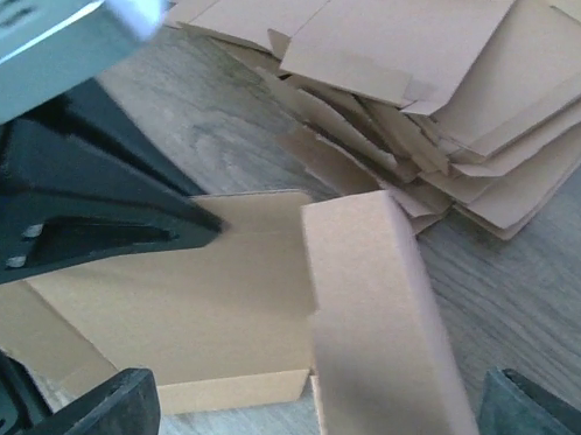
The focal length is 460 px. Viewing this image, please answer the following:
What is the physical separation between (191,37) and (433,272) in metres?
0.440

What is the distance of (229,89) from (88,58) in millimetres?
492

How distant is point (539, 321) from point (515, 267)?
0.161 ft

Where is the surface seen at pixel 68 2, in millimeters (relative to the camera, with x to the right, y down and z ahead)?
(-33, -32, 69)

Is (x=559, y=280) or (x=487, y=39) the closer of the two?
(x=559, y=280)

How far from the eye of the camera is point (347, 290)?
0.444 ft

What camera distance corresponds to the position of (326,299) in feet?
0.446

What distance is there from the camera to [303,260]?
194mm

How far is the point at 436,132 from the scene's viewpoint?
43.8cm

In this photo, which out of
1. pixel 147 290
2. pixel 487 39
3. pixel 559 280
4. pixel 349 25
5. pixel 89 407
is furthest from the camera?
pixel 349 25

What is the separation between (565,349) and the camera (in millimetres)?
342

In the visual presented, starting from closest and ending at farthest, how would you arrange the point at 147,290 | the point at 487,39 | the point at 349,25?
the point at 147,290 < the point at 487,39 < the point at 349,25

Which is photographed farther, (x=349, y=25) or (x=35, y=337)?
(x=349, y=25)

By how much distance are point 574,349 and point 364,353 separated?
0.304 meters

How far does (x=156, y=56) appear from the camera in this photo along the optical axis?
60.6 centimetres

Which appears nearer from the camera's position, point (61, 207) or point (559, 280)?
point (61, 207)

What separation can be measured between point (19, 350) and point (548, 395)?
0.237 meters

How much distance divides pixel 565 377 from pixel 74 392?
1.137ft

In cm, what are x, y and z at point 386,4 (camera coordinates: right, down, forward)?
(11.1, -24.5, 52.3)

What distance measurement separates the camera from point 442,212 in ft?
1.355

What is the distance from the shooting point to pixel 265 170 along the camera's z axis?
1.582ft

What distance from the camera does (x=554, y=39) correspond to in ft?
1.536

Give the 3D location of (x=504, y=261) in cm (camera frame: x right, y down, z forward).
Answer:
(18.7, 3.9, 38.6)
